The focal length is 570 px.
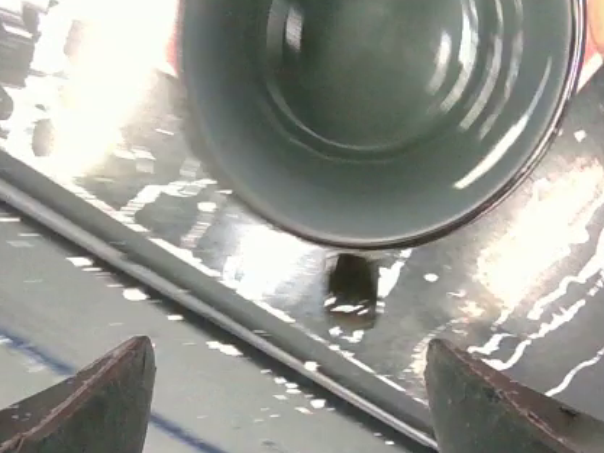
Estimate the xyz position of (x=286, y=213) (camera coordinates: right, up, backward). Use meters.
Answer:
(-0.004, 0.003, -0.141)

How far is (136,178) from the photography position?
0.236m

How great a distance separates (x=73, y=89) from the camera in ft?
0.742

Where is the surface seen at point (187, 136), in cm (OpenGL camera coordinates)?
(-4.5, 3.5, -22.8)

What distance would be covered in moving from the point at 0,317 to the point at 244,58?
0.635ft

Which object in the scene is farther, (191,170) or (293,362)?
(293,362)

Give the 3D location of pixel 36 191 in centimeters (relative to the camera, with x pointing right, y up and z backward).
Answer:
(-11.4, 1.5, -24.3)

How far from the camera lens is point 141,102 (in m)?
0.225

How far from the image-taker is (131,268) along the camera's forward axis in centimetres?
25.1

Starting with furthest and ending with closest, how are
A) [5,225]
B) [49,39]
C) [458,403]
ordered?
1. [5,225]
2. [49,39]
3. [458,403]

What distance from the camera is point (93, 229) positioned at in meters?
0.246

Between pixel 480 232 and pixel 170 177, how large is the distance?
128 millimetres

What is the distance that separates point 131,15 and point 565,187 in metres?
0.175

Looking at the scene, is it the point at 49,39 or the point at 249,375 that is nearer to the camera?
the point at 49,39

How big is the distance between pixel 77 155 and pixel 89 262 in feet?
0.158

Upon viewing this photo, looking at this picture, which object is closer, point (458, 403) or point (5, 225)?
point (458, 403)

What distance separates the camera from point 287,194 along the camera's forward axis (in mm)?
144

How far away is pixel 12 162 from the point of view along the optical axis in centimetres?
24.0

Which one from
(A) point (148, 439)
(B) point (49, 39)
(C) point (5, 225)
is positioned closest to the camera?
(B) point (49, 39)

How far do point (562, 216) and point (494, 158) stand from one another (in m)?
0.105

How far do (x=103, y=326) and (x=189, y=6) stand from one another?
0.178 m

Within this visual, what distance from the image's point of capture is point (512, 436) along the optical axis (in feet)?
0.290

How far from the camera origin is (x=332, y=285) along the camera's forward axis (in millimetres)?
244
